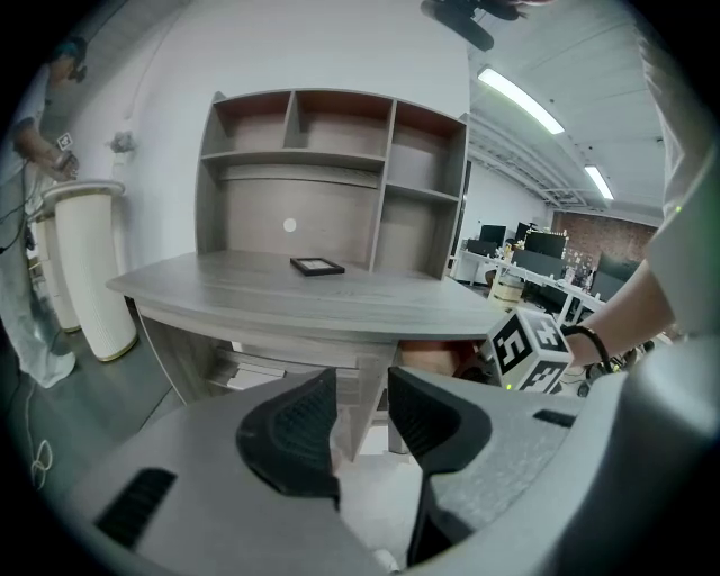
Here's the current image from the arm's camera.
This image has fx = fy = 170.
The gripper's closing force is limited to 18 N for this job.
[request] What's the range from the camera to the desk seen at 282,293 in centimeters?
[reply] roughly 29.9 cm
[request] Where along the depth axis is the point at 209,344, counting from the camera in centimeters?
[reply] roughly 53.1 cm
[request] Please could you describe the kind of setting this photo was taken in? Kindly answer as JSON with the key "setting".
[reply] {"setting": "an indoor office or workshop-like room"}
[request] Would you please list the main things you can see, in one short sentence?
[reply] I can see a grey desk with a hutch, a small dark-framed object, a white cube with black-and-white markers, computer monitors, ceiling lights, people and the gripper's fingers.
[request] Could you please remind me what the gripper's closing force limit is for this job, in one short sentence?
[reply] The gripper's closing force limit is 18 N.
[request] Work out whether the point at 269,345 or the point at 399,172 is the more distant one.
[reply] the point at 399,172
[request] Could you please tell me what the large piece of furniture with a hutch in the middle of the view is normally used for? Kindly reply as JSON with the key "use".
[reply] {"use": "working or studying at, and storing things on its shelves"}
